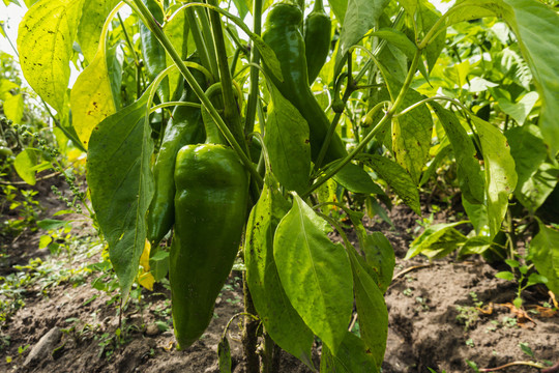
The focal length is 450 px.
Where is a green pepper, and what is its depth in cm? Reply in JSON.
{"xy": [204, 231], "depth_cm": 29.7}
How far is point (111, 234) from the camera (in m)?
0.254
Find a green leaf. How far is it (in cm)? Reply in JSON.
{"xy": [122, 184], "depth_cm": 26.5}
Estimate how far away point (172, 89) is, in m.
0.356
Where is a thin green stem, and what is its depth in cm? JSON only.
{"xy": [373, 132], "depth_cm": 30.2}
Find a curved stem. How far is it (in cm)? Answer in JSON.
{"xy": [173, 104], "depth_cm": 30.3}
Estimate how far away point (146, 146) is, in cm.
27.6
